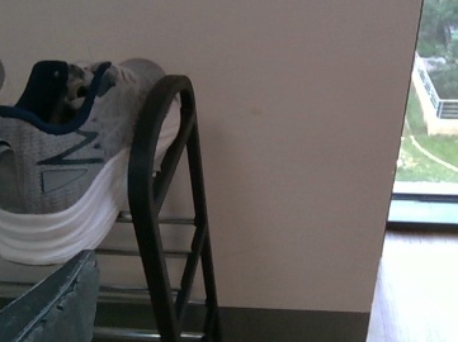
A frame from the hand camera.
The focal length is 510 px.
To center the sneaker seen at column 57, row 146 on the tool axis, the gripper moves 15.3 centimeters to the left and 9.8 centimeters down.
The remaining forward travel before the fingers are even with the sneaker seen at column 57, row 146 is 22.7 centimeters.
